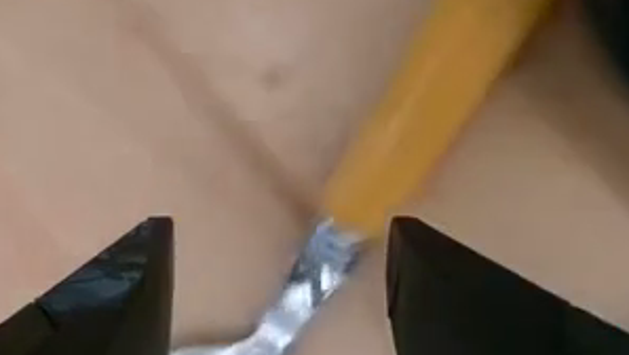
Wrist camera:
Comparing the spot at pixel (478,305) and the spot at pixel (378,89), the more distant object is the spot at pixel (378,89).
Looking through the camera, the spot at pixel (562,212) is about 12.6 cm away.
Taking depth into account, the spot at pixel (478,305) and the spot at pixel (562,212) are 5.0 cm apart.
The spot at pixel (258,311) is at a depth of 13.9 cm.
Seen from the camera, the spot at pixel (368,195) lies at a depth of 12.5 cm.
